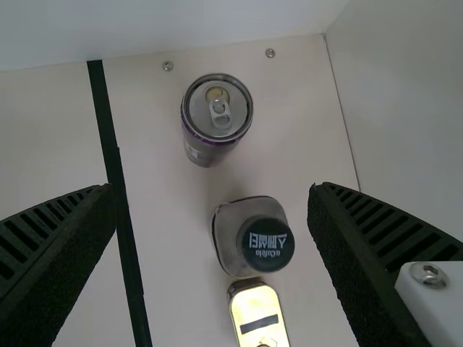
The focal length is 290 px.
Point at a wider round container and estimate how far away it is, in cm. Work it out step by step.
Location: (215, 110)
Edge pixels: (181, 120), (251, 120)
Apparent size = 251 - 181 = 70 px
Real size ~ 5.3 cm
Distance = focal length * real size / apparent size = 290 * 5.3 / 70 = 22.0 cm
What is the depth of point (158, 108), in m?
0.361
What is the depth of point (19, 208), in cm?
32.7
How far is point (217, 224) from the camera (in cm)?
23.7
